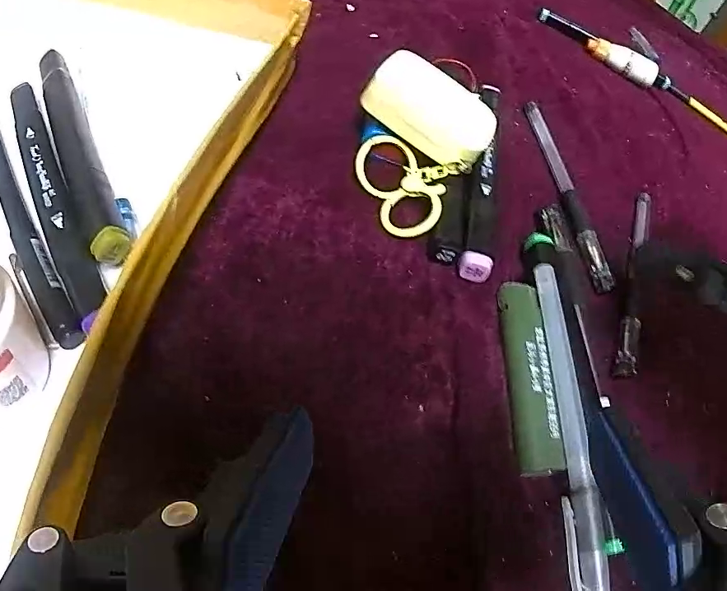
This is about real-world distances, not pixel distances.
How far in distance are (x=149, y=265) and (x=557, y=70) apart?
353 mm

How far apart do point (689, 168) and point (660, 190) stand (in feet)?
0.234

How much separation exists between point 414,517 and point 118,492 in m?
0.098

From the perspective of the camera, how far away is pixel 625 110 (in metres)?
0.358

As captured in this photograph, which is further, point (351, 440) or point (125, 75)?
point (125, 75)

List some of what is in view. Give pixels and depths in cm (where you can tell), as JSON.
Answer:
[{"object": "green lighter", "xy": [529, 385], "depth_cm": 18.5}, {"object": "pale yellow case", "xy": [430, 100], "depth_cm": 22.2}, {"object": "clear pen", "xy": [577, 502]}]

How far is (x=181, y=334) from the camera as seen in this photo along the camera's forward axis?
174mm

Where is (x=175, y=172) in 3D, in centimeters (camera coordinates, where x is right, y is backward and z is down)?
(-8.2, -20.2, -5.1)

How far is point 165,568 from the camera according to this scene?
65 millimetres

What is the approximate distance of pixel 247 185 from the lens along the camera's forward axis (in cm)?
21.8

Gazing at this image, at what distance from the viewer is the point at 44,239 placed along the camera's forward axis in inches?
6.31

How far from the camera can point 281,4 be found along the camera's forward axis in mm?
239

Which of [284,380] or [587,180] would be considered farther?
[587,180]

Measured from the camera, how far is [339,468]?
16.3cm

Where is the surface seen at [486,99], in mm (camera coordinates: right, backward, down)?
(71, -283, -119)

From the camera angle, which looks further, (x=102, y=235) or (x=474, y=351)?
(x=474, y=351)

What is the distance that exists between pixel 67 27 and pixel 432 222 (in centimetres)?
24.3

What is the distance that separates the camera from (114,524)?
0.133 meters
